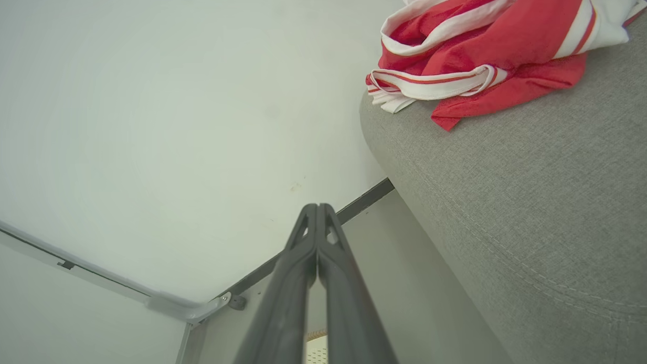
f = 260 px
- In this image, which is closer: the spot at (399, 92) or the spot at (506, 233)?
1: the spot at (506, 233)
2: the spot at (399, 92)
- 1
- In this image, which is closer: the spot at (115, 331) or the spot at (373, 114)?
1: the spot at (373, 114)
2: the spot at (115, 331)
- 1
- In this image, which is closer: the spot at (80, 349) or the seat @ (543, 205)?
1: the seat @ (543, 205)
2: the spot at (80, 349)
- 1
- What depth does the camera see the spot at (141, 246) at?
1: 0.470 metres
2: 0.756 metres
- 2
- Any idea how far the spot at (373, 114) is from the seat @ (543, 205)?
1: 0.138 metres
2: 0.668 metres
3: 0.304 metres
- 3
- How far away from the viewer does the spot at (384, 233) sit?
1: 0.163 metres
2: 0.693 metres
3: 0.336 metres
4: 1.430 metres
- 2
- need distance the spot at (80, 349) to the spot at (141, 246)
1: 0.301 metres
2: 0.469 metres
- 1
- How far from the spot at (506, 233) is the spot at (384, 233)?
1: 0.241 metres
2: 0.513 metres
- 2
